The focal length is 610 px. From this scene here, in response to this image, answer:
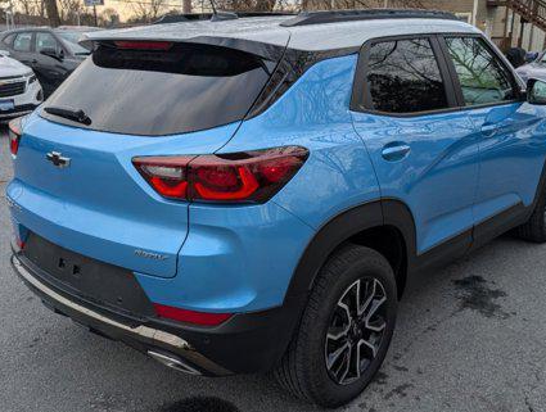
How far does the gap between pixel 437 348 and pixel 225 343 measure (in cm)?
155

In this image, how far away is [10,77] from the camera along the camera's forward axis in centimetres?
984

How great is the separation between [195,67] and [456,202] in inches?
67.6

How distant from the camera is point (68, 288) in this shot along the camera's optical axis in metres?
2.70

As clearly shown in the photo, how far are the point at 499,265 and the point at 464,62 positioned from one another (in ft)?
5.60

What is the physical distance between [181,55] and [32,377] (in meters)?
1.79

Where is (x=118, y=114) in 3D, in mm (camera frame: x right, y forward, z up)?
(-661, 2614, 391)

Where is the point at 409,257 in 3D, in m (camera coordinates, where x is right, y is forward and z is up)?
(0.70, 3.12, -0.27)

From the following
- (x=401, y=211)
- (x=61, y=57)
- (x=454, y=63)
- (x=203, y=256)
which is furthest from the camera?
(x=61, y=57)

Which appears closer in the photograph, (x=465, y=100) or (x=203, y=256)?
(x=203, y=256)

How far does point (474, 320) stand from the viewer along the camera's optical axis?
370cm

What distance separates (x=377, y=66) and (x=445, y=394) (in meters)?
1.64

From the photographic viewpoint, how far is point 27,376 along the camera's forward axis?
10.2 ft

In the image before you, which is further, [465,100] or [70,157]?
[465,100]

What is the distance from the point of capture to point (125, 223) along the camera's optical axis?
241 centimetres

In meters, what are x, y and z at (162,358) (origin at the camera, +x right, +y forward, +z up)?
(-0.43, 2.39, -0.60)

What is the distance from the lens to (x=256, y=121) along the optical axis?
2367 mm

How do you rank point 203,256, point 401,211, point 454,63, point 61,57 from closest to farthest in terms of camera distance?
point 203,256 < point 401,211 < point 454,63 < point 61,57

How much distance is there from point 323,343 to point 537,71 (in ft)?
23.8

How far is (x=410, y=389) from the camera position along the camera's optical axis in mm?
2985

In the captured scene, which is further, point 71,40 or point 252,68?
point 71,40

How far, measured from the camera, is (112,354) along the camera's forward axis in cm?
331

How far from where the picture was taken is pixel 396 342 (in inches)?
135
